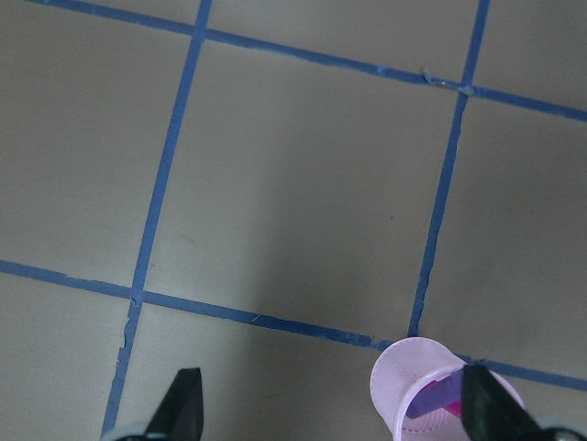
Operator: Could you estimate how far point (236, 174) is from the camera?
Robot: Approximately 37.5 centimeters.
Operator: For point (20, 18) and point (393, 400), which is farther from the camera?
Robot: Point (20, 18).
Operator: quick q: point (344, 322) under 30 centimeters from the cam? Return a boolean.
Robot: False
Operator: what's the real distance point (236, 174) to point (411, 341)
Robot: Approximately 21.2 centimeters.
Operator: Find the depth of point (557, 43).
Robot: Approximately 38.9 centimeters.
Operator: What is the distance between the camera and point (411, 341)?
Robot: Approximately 37.0 centimeters.
